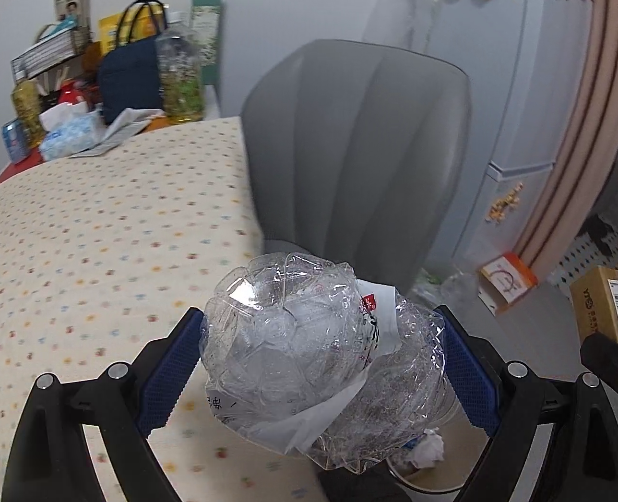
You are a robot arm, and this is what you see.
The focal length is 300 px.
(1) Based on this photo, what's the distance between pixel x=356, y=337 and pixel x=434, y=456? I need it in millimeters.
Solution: around 704 mm
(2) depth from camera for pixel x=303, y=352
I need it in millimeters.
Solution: around 93 mm
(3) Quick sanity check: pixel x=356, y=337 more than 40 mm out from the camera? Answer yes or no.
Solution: yes
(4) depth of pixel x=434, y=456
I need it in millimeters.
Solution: around 536 mm
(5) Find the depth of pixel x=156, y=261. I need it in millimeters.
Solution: around 254 mm
